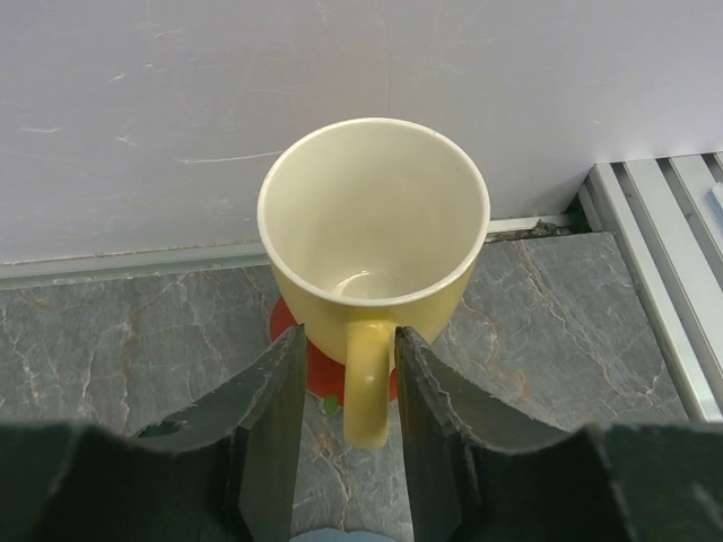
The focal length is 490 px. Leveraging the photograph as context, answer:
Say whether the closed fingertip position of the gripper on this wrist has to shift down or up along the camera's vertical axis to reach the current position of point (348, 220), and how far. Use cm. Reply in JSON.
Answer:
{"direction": "up", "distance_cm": 3.9}

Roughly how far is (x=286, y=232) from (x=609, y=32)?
17.1 centimetres

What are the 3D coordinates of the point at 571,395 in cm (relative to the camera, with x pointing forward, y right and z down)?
(24.1, 10.3, 6.1)

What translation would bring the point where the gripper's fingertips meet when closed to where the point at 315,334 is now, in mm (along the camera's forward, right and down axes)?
(32, -13, 6)

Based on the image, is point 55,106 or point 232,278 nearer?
point 55,106

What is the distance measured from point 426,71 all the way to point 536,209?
14.8 cm

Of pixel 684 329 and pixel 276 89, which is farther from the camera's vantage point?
pixel 684 329

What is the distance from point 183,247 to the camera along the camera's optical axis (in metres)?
0.328

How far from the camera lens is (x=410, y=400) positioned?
0.279 ft

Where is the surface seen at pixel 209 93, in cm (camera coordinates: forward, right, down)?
(22.7, -7.1, -8.3)

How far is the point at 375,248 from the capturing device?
218 mm

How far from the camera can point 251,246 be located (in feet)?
1.076

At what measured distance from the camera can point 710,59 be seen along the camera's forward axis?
0.791ft

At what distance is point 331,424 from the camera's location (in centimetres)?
23.6

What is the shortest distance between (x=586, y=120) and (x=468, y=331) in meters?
0.134

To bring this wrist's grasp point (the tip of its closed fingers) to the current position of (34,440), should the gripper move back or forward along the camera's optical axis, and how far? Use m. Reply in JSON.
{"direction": "back", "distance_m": 0.117}

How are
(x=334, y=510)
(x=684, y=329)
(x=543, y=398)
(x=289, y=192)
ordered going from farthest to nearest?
(x=684, y=329) > (x=543, y=398) > (x=334, y=510) > (x=289, y=192)

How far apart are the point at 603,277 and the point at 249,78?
21.2cm

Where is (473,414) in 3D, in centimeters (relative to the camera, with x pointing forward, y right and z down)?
(7.6, 1.8, 2.2)

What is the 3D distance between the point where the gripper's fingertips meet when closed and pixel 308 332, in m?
0.040

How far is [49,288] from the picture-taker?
270 millimetres

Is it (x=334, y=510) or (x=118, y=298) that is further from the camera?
(x=118, y=298)

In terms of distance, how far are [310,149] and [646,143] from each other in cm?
22.2

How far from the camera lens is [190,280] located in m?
0.272

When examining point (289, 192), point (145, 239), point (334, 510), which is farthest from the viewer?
point (145, 239)

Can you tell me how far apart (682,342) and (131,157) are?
304 millimetres

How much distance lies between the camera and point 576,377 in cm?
24.5
